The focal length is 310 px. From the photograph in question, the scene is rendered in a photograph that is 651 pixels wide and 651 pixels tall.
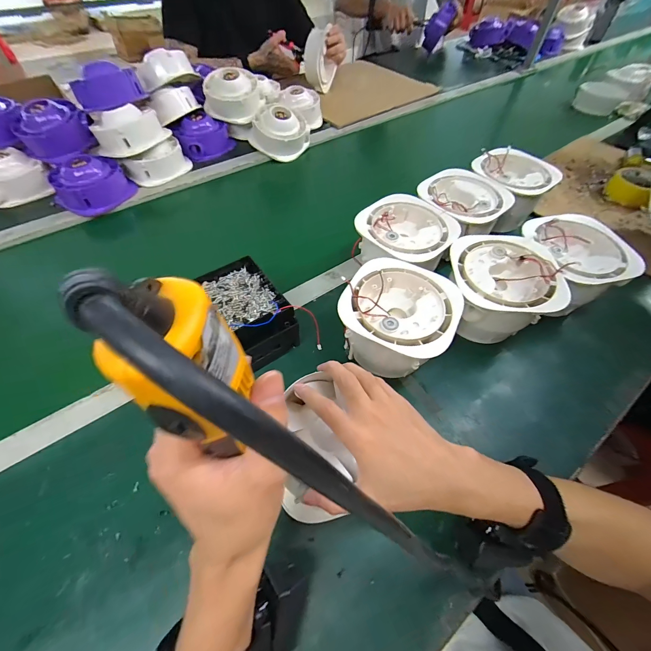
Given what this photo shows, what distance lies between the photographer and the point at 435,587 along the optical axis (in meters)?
0.292

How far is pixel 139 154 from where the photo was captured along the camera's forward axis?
0.640 metres

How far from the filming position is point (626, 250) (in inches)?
17.40

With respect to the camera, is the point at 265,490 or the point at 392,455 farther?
the point at 392,455

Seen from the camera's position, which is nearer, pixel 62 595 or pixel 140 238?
pixel 62 595

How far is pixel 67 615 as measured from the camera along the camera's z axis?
0.279 metres

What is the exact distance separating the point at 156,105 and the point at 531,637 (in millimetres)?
1178

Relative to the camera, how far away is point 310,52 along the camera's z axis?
3.040 feet

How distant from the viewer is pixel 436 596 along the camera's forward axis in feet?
0.949

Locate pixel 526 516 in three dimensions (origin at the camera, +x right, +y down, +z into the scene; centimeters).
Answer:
(15.7, 14.9, 23.8)

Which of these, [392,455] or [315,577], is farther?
[315,577]

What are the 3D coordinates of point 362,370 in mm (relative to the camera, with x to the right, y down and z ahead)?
(37, 45, 309)

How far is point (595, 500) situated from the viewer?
0.263 meters

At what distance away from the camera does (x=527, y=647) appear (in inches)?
14.56

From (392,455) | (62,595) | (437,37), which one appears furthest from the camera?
(437,37)

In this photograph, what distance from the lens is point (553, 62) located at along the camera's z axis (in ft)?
5.162

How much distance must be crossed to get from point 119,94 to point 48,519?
76.3 cm

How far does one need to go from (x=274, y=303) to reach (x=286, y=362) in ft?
0.290

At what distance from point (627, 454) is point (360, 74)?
194.7 cm

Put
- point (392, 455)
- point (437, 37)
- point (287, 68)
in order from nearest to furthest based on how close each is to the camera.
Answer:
point (392, 455) → point (287, 68) → point (437, 37)

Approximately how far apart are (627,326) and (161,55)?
1.067m

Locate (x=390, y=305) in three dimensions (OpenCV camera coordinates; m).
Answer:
(0.091, -0.028, 0.424)

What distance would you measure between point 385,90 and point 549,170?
1.411 m
